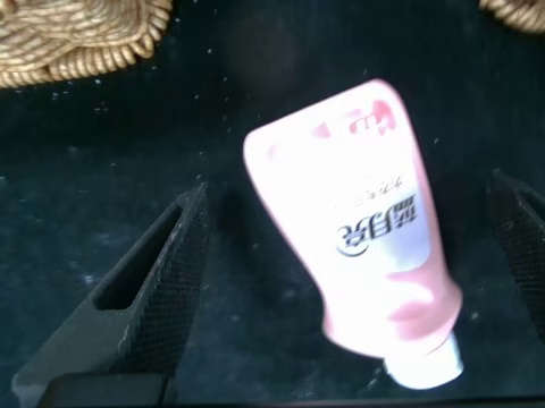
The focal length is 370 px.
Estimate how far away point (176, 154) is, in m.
0.134
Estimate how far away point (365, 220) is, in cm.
11.7
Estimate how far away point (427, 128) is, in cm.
14.2
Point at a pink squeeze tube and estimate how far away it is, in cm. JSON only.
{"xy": [333, 159], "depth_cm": 11.1}
